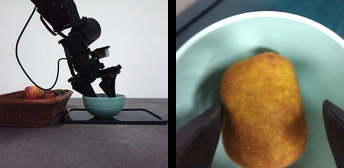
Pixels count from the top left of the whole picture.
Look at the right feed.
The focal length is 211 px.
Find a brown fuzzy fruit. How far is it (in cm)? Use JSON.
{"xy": [263, 107], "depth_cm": 11.7}
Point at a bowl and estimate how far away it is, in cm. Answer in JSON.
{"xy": [275, 15], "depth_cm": 12.5}
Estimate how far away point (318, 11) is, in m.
0.189
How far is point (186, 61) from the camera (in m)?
0.119
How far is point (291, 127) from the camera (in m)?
0.119
